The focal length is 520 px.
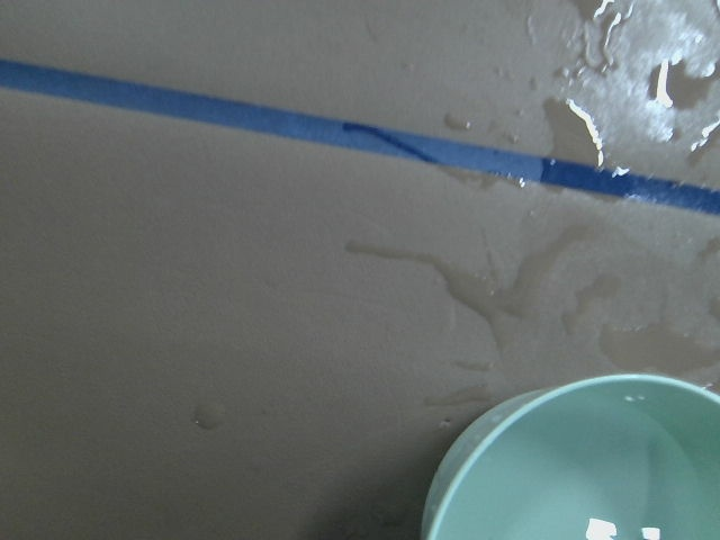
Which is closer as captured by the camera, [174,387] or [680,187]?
[174,387]

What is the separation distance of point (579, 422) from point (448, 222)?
8.2 cm

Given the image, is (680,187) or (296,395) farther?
(680,187)

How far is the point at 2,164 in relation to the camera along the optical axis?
0.173 meters

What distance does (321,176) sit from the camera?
184mm

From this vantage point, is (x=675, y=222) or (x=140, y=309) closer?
(x=140, y=309)

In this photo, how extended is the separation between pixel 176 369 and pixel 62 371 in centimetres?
3.6

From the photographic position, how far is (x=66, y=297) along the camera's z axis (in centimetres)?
17.2

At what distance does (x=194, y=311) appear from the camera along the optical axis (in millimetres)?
176

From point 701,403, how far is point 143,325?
0.594ft

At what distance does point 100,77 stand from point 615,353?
206mm

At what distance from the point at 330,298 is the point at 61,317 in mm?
89

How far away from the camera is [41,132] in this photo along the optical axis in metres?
0.175

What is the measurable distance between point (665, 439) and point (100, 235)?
204mm

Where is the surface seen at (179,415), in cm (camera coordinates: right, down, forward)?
(-6.0, 4.7, 17.4)

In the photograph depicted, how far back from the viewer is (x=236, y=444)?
0.175 meters

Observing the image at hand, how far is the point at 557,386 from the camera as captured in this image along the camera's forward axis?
0.615 feet

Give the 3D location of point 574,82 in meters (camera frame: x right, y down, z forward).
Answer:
(0.080, -0.072, 0.196)

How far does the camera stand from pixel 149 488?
0.561 feet

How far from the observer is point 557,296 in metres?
0.190

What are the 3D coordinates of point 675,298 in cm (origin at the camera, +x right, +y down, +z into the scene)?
(11.8, 1.0, 19.5)
